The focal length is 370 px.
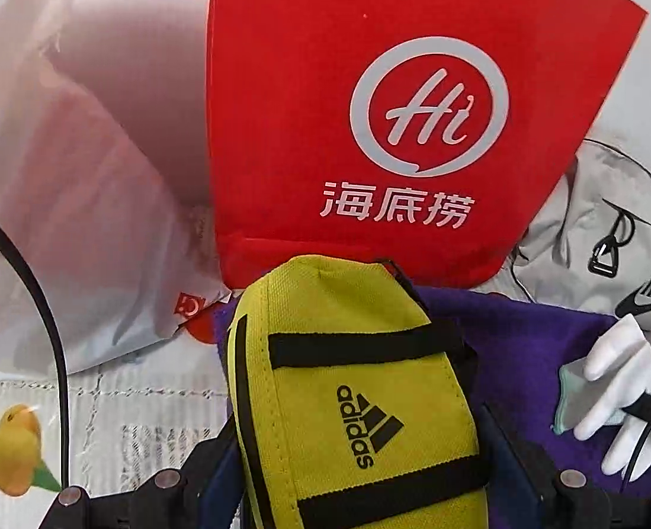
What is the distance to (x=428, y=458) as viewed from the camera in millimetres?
87

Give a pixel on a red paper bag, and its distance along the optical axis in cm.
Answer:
(404, 96), 16.4 cm

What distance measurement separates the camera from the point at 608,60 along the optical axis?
0.138m

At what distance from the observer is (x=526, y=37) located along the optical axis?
0.136 metres

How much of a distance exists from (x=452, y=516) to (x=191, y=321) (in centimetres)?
21.3

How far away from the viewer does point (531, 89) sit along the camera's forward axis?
15.8 centimetres

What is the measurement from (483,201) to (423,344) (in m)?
0.144

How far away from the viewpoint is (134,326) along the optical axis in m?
0.197

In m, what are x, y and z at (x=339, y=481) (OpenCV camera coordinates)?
(0.002, 0.055, 0.081)

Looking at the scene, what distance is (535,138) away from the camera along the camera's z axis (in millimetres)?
183

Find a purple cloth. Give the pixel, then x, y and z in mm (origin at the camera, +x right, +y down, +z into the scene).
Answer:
[523, 338], at (163, 58, 265)

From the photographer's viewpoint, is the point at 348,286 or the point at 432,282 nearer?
the point at 348,286

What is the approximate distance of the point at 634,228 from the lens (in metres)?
0.240

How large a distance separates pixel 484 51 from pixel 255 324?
161 millimetres

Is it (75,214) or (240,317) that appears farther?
(75,214)

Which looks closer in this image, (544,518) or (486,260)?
(544,518)

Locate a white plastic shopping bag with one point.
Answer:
(48, 149)

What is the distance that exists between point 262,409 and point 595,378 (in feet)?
0.777

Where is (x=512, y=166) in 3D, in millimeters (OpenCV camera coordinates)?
(113, -64, 198)

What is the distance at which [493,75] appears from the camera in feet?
0.502

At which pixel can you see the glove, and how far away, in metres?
(621, 380), 0.174 metres
